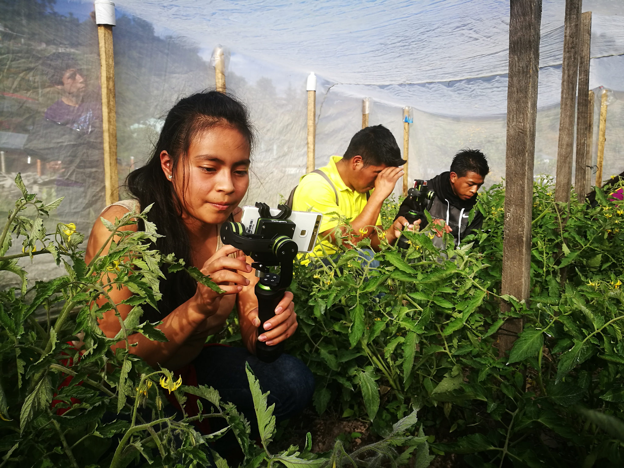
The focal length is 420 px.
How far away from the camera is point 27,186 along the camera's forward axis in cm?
256

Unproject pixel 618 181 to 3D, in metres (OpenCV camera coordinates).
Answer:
(1.98, -0.34, 2.71)

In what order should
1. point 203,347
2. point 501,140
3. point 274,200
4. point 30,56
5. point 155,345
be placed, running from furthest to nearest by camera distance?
point 501,140, point 274,200, point 30,56, point 203,347, point 155,345

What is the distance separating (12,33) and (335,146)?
4036 mm

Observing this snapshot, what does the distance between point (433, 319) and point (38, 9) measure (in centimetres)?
291

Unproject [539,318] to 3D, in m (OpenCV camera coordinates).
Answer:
(0.63, 0.24, 1.17)

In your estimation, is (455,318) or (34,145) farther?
(34,145)

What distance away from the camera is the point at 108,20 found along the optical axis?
289 centimetres

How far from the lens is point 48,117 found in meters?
2.67

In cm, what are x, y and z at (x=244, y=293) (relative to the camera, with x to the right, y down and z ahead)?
(-24, 21, 149)

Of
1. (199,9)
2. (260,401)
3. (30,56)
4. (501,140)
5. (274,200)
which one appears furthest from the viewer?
(501,140)

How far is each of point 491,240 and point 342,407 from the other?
1.37 m

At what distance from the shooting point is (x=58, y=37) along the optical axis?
2.69 m

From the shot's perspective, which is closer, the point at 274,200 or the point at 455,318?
the point at 455,318

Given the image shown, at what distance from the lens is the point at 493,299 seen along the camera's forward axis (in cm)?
201

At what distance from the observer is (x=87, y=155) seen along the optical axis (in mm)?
2918

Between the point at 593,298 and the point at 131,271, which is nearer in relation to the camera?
the point at 131,271

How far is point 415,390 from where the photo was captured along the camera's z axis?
1439mm

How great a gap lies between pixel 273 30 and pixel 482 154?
2.10m

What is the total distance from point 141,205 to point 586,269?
210cm

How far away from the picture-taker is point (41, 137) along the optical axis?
8.70 ft

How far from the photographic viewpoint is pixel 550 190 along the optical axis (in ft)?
12.9

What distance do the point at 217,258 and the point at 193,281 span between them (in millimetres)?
378
